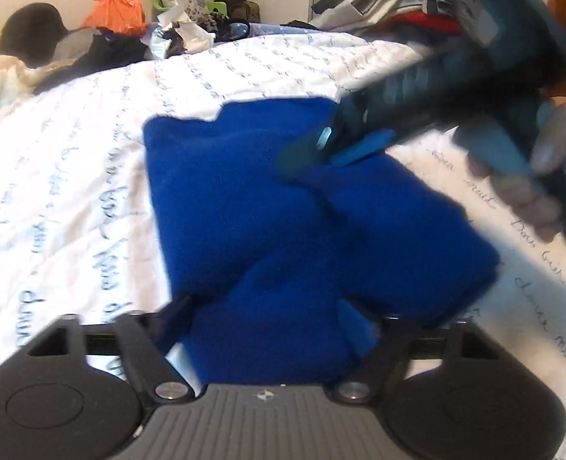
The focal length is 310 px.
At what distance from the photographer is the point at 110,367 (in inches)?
4.94

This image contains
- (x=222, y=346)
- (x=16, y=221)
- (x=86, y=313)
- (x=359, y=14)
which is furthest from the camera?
(x=359, y=14)

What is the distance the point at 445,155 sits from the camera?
313mm

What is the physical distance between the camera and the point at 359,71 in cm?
54.3

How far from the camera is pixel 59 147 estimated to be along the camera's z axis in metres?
0.291

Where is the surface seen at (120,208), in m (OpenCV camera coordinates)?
(-0.125, -0.017, 0.216)

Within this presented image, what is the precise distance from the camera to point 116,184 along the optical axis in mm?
237

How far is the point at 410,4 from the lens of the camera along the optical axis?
1.279m

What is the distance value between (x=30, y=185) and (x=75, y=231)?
11.6 cm

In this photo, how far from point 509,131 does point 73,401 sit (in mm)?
195

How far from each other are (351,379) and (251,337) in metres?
0.073

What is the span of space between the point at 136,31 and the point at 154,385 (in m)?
1.521

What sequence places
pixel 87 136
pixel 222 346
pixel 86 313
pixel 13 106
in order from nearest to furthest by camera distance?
pixel 222 346, pixel 86 313, pixel 87 136, pixel 13 106

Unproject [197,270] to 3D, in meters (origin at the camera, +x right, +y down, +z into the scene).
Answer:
(-0.042, 0.020, 0.149)

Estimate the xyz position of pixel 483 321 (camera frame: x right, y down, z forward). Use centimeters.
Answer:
(12.9, 5.8, 16.2)

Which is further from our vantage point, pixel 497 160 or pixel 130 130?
pixel 130 130

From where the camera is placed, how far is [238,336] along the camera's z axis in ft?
0.429

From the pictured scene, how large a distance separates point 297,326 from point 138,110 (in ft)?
1.186

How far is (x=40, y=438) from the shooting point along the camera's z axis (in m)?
0.034

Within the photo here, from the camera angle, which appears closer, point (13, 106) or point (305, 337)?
point (305, 337)

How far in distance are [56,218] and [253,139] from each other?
174 millimetres

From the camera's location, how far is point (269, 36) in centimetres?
69.0

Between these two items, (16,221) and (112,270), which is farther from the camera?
(16,221)
